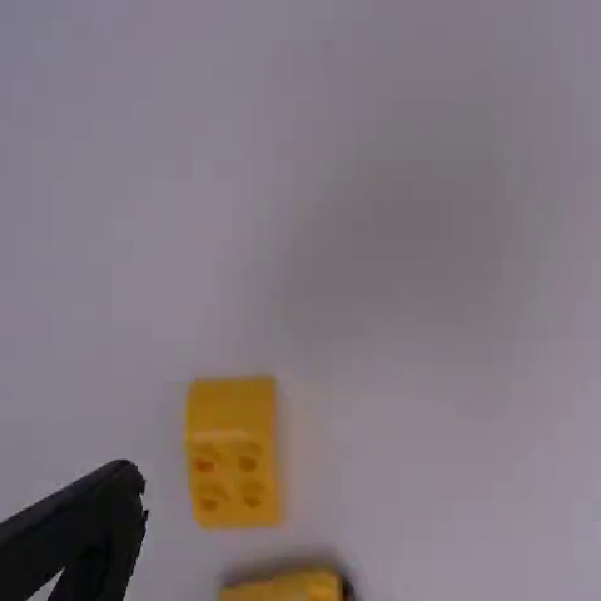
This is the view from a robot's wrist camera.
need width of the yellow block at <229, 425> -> Around 1.2 inches
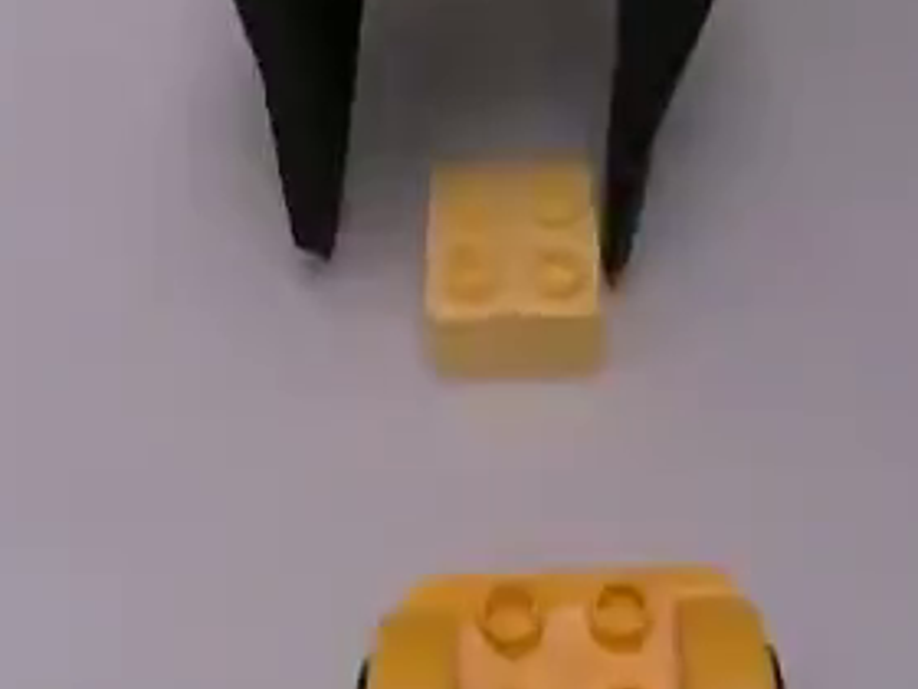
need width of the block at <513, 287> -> Around 1.2 inches
